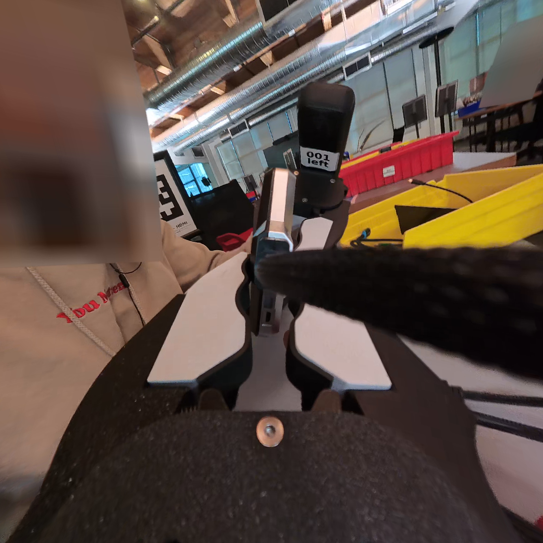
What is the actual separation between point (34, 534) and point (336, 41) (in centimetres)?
638.4

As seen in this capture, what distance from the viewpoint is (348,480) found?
4.3 centimetres

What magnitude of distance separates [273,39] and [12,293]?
4.159 m

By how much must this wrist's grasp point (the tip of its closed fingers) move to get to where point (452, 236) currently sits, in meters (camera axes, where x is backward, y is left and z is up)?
(-0.205, -0.279, 0.045)

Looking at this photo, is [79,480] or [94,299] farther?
[94,299]

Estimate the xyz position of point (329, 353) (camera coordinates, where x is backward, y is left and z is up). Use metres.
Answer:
(-0.071, -0.018, -0.026)

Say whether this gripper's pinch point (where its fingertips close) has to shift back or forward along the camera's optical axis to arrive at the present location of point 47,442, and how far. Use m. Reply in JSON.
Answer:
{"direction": "forward", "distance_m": 0.088}

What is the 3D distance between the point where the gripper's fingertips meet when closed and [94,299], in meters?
0.297

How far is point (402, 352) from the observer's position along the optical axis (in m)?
0.072

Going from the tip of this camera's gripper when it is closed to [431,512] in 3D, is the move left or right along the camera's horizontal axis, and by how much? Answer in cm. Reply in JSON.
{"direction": "right", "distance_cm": 2.9}

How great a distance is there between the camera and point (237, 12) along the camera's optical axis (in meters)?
3.338

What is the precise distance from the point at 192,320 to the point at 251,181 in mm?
4613

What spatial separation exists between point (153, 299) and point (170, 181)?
59.0 cm

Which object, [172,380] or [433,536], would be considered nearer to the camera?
[433,536]

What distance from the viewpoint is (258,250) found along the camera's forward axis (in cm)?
11.1

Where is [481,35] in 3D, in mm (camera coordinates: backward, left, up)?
(-4536, -4187, 4699)

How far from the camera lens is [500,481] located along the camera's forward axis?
0.156 metres

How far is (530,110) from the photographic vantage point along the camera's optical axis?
103.34 inches

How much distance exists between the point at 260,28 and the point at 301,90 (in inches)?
155.48

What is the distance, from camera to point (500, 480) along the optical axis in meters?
0.157

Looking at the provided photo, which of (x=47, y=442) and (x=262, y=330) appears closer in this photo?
(x=262, y=330)

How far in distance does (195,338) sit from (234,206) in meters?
1.363

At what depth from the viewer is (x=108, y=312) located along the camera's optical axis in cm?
32.1

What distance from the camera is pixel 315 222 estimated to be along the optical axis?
0.219 meters

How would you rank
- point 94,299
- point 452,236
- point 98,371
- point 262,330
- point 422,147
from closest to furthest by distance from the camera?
point 262,330 → point 98,371 → point 94,299 → point 452,236 → point 422,147

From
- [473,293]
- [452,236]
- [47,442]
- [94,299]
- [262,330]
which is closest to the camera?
[473,293]

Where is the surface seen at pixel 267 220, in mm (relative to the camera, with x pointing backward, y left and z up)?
(-113, 2, 25)
